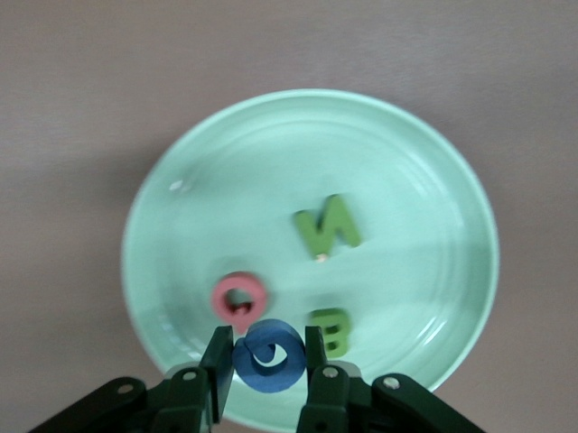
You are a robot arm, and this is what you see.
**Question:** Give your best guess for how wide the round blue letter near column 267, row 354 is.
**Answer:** A gripper closing on the round blue letter near column 267, row 354 needs an opening of about 3.1 centimetres.

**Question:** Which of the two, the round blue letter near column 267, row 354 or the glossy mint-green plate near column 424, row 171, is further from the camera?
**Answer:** Of the round blue letter near column 267, row 354 and the glossy mint-green plate near column 424, row 171, the one sitting further away is the glossy mint-green plate.

